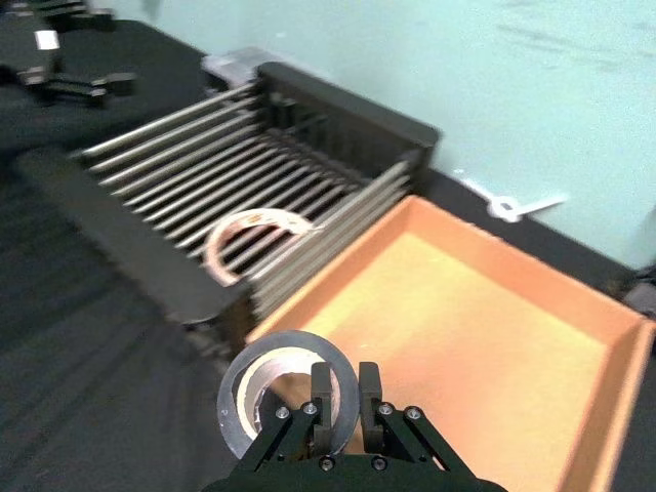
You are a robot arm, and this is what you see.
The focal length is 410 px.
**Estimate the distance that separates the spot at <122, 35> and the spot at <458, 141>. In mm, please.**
636

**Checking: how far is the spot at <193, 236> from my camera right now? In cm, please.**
34.7

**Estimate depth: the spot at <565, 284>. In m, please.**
0.307

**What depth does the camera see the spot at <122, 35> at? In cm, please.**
70.8

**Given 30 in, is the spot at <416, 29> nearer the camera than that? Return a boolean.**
True

